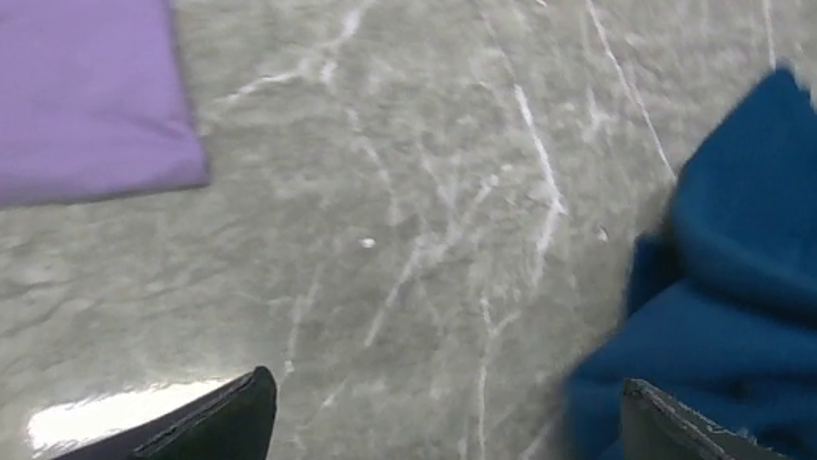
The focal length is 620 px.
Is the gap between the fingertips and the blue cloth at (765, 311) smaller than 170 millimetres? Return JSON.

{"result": false}

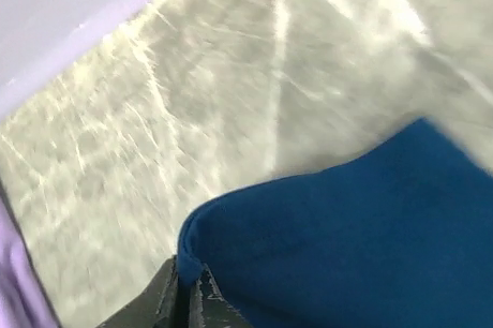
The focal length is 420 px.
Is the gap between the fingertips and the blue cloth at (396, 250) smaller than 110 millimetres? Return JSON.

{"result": true}

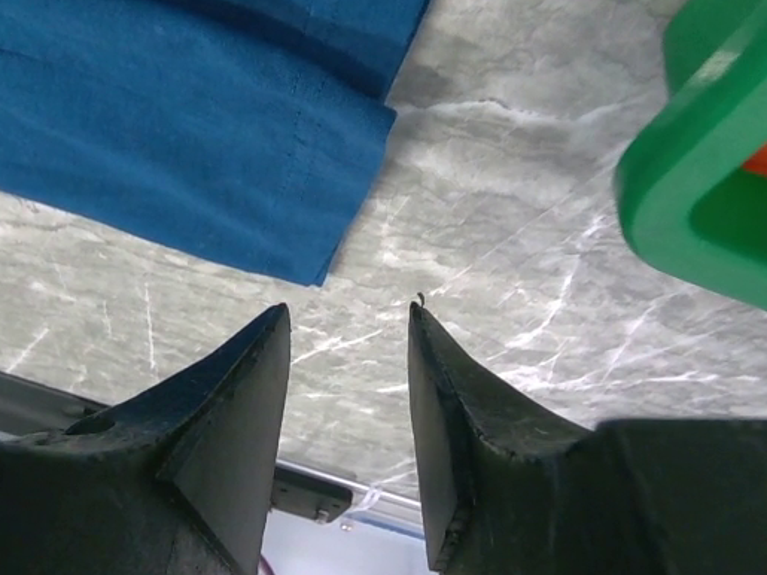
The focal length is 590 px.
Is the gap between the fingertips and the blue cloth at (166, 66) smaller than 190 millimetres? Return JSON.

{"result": true}

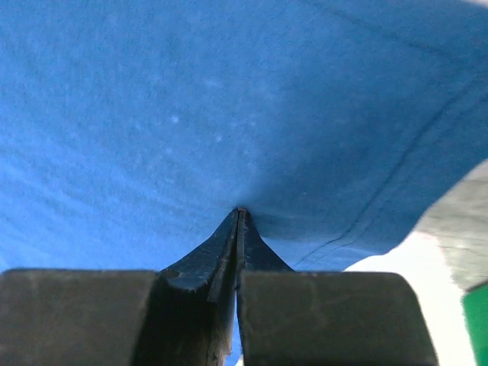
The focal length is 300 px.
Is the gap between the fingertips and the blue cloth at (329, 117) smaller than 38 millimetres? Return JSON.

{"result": false}

